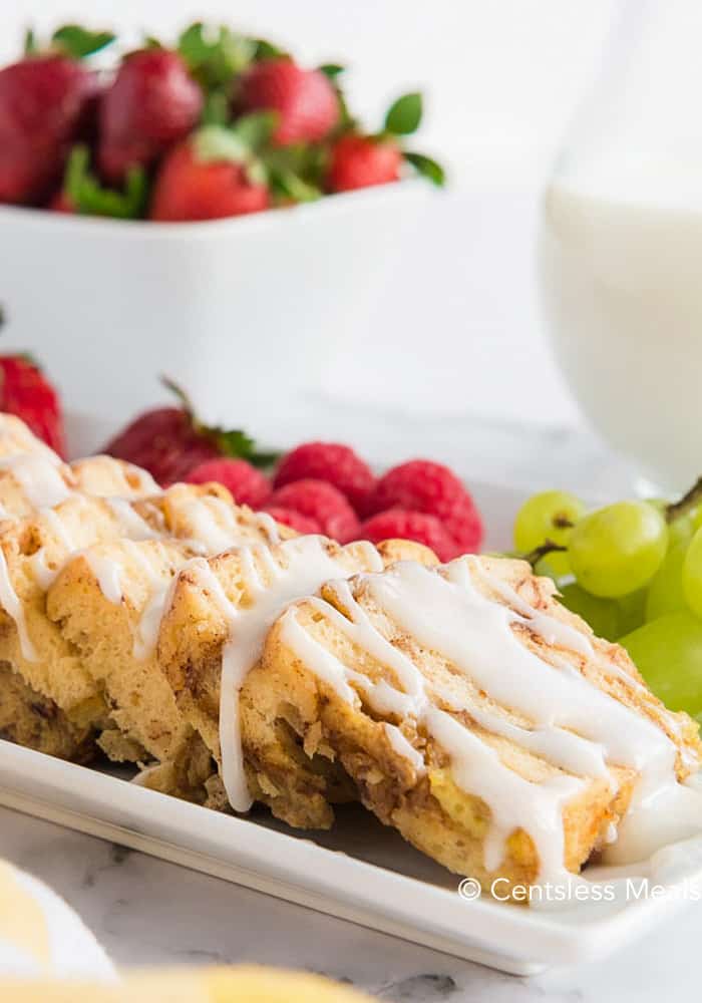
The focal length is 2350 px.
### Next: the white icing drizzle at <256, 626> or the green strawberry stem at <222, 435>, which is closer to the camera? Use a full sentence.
Between the white icing drizzle at <256, 626> and the green strawberry stem at <222, 435>, the one that comes first in depth is the white icing drizzle.

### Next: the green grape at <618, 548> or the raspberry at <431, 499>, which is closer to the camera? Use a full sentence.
Between the green grape at <618, 548> and the raspberry at <431, 499>, the one that comes first in depth is the green grape.

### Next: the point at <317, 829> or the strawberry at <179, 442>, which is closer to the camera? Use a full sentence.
Between the point at <317, 829> and the strawberry at <179, 442>, the one that comes first in depth is the point at <317, 829>.

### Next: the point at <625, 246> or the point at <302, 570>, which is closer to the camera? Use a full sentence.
Between the point at <625, 246> and the point at <302, 570>, the one that comes first in depth is the point at <302, 570>.

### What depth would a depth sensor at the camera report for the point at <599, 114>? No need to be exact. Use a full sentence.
Relative to the camera, the point at <599, 114> sits at a depth of 567 mm.

